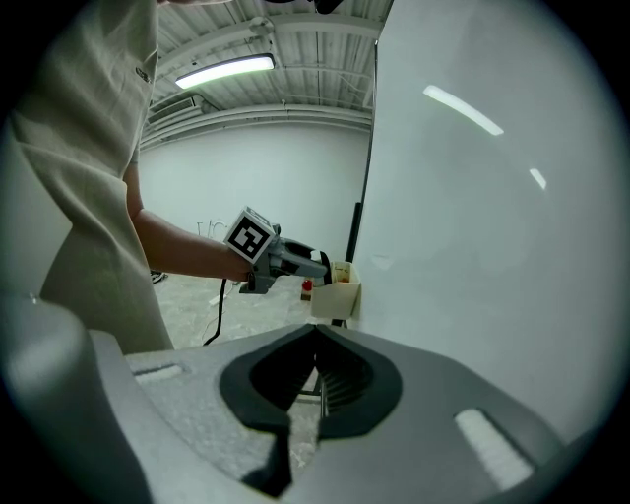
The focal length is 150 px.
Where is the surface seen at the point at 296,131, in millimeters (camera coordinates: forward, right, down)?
(2018, -320, -1970)

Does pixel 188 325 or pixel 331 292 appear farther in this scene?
pixel 188 325

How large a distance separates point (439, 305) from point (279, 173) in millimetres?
2606

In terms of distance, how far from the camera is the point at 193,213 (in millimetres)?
2382

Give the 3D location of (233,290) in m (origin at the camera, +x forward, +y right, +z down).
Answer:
(1.729, -1.061, 0.500)

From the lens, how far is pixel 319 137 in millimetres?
2049

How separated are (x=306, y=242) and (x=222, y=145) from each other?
2.358m

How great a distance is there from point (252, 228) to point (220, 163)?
295.1 centimetres

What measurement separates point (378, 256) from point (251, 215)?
216mm

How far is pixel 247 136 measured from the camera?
2021 mm

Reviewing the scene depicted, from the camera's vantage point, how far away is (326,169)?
2.208m

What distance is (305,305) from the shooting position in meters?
1.697

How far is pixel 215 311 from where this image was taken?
1320 mm

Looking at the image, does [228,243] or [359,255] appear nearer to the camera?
[228,243]

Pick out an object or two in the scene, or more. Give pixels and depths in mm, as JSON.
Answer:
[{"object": "cream marker box", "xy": [339, 299], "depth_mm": 308}]

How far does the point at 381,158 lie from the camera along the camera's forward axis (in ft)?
0.814

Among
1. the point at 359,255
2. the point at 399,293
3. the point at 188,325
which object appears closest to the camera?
the point at 399,293

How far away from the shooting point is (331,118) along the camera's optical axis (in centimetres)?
184.6
